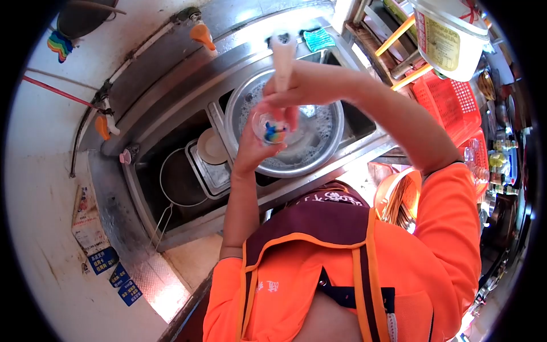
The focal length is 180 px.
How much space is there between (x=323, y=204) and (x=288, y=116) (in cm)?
15.4

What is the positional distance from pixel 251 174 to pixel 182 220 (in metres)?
0.63

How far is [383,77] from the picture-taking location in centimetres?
49.0

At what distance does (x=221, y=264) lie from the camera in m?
0.29

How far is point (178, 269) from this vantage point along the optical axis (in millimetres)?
624

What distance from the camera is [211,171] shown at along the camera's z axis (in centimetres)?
67.0

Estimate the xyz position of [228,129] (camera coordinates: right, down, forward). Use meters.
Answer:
(-0.125, -0.134, 0.498)

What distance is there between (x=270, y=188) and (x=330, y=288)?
14.19 inches

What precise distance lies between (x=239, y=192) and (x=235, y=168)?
0.05 meters

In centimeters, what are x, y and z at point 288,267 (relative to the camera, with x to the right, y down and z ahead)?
(2.3, 12.7, 21.5)

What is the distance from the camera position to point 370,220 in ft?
0.70

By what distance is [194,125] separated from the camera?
0.65 meters

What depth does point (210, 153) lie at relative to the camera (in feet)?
2.15

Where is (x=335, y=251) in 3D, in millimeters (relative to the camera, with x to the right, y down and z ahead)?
(83, 99, 199)

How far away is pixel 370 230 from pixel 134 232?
2.524 feet

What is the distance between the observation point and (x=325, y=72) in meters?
0.16

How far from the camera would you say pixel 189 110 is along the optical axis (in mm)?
509
